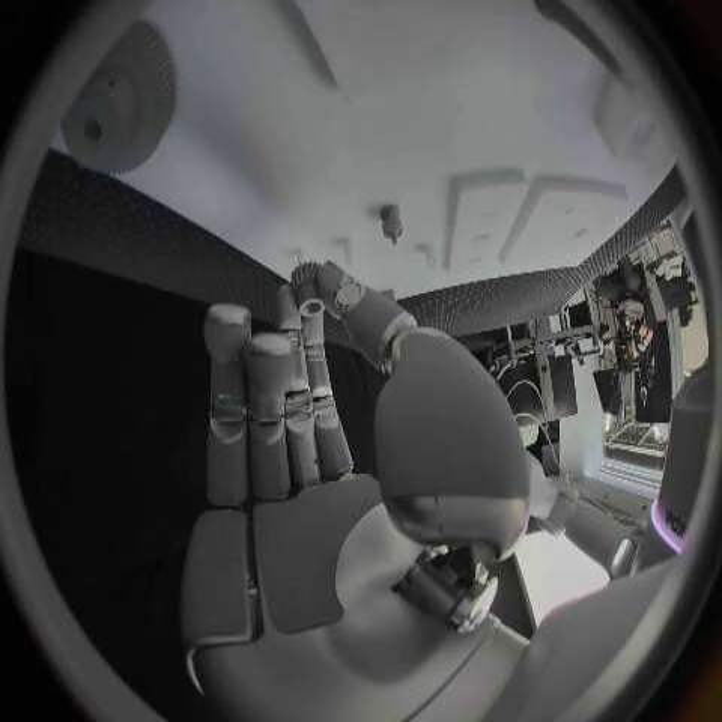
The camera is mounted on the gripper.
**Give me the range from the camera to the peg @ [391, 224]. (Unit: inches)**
4.8 in.

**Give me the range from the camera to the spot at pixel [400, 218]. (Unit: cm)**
13.7 cm.

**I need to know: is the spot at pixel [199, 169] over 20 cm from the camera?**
No.

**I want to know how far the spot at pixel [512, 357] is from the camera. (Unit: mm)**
972 mm.

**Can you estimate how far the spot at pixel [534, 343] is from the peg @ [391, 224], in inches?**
48.6 in.

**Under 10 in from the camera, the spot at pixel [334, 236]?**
Yes.

